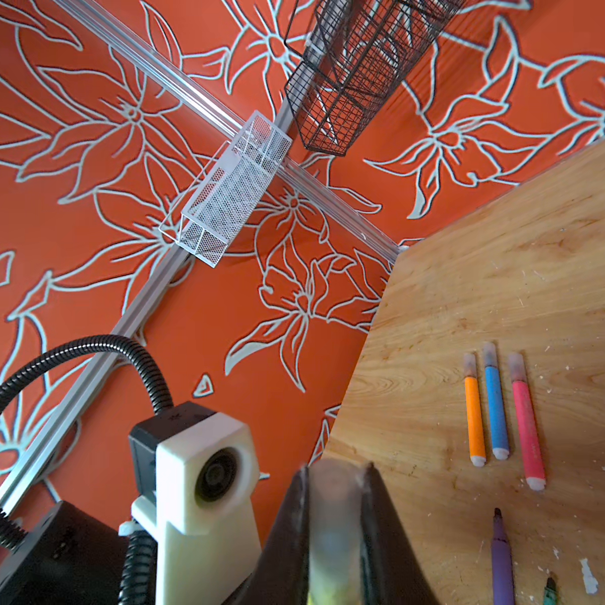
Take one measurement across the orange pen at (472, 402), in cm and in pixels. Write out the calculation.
Physical span ≈ 13.6 cm
Edges: (467, 353), (479, 466)
Span in pixels = sqrt((479 - 467)^2 + (466 - 353)^2) = 114 px
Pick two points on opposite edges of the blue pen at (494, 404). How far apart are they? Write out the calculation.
Physical span ≈ 13.4 cm
Edges: (488, 342), (501, 459)
Span in pixels = sqrt((501 - 488)^2 + (459 - 342)^2) = 118 px
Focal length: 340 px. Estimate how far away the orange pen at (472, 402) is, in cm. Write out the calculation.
Distance = focal length * physical span / span in pixels = 340 * 13.6 / 114 = 40.6 cm
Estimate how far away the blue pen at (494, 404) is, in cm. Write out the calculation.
Distance = focal length * physical span / span in pixels = 340 * 13.4 / 118 = 38.6 cm
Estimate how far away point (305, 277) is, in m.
0.784
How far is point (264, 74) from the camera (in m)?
0.640
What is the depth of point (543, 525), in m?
0.284
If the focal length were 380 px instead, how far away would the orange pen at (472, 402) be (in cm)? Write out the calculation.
Distance = focal length * physical span / span in pixels = 380 * 13.6 / 114 = 45.3 cm
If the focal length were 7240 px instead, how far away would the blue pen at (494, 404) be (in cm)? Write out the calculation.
Distance = focal length * physical span / span in pixels = 7240 * 13.4 / 118 = 822.2 cm
